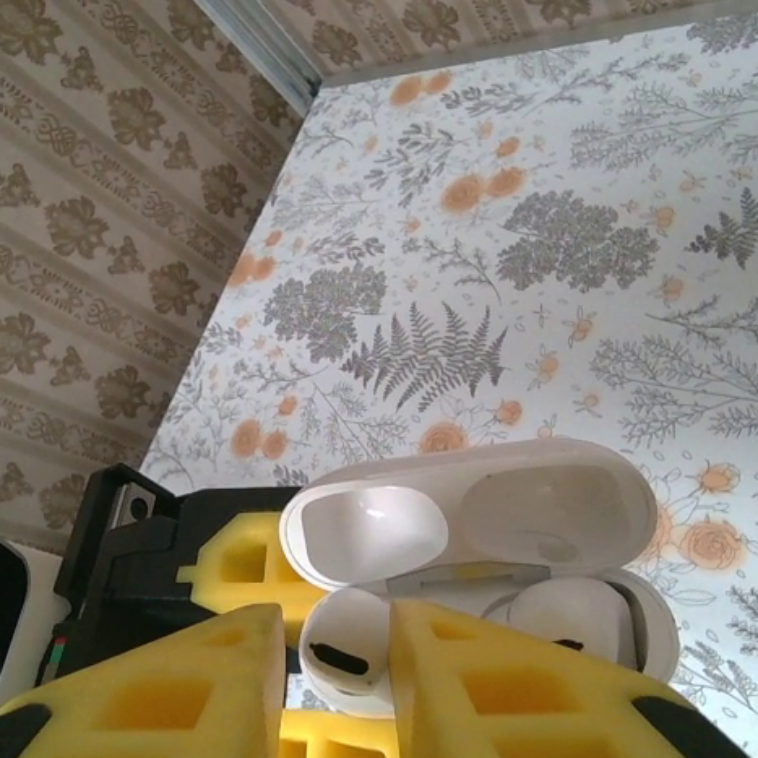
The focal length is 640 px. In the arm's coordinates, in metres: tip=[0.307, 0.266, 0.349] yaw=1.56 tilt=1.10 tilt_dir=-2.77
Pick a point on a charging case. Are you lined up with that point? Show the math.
Charging case: at (463, 528)
Spot straight below the gripper: (364, 636)
Error right in the picture ≈ 0.017 m
Error up in the picture ≈ 0.015 m
Picture right, in the arm's axes = (cos(yaw), sin(yaw)) = (cos(1.56), sin(1.56)) = (0.011, 1.000)
Picture up, in the arm's axes = (-sin(yaw), cos(yaw)) = (-1.000, 0.011)
Move = error right × picture right + error up × picture up = 0.017 × (0.011, 1.000) + 0.015 × (-1.000, 0.011) = (-0.015, 0.017) m
New position = tip + move = (0.307, 0.266) + (-0.015, 0.017) = (0.292, 0.283) m
Length of the move = √((-0.015)² + 0.017²) = 0.023 m
Lined up (within 0.02 m)? 0.023 ≥ 0.02, so no
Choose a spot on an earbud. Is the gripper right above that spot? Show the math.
Earbud: at (578, 612)
Spot straight below the gripper: (364, 636)
Error right in the picture ≈ 0.030 m
Error up in the picture ≈ 0.000 m
Picture right, in the arm's axes = (cos(yaw), sin(yaw)) = (cos(1.56), sin(1.56)) = (0.011, 1.000)
Picture up, in the arm's axes = (-sin(yaw), cos(yaw)) = (-1.000, 0.011)
Move = error right × picture right + error up × picture up = 0.030 × (0.011, 1.000) + 0.000 × (-1.000, 0.011) = (0.000, 0.030) m
New position = tip + move = (0.307, 0.266) + (0.000, 0.030) = (0.307, 0.296) m
Length of the move = √(0.000² + 0.030²) = 0.030 m
Lined up (within 0.02 m)? 0.030 ≥ 0.02, so no
